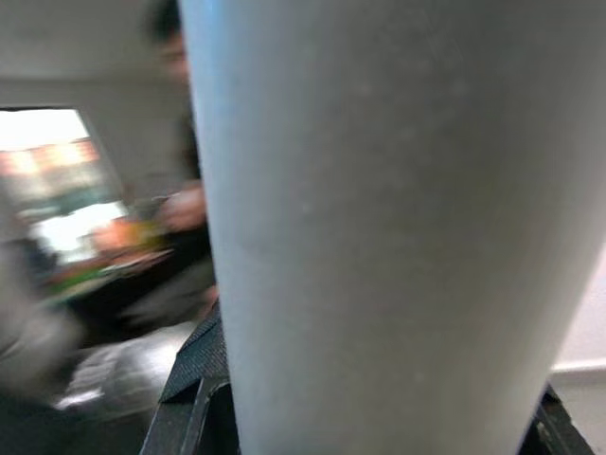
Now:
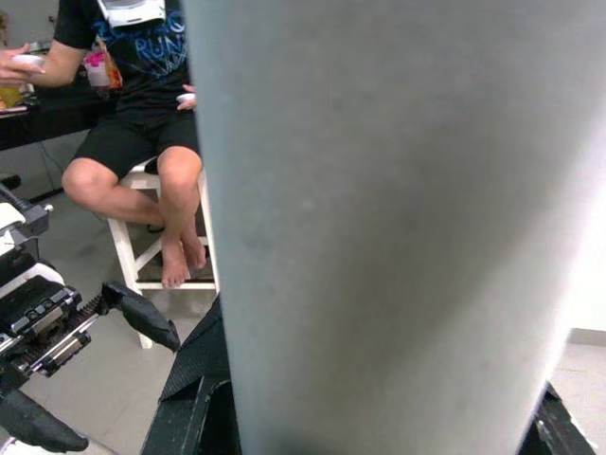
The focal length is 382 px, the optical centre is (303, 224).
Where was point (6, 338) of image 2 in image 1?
out of view
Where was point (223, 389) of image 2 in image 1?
on the gripper
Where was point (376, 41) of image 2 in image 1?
out of view
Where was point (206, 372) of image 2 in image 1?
on the gripper
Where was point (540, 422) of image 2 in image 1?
on the gripper
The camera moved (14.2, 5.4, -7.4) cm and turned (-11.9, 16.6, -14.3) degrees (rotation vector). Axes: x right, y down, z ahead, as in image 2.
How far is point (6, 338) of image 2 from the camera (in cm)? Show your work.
In image 1: out of view, so can't triangulate
Depth by eye ≈ 22.8 cm
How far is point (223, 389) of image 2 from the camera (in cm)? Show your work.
In image 1: it moves with the camera, so can't triangulate
Depth by eye ≈ 6.6 cm
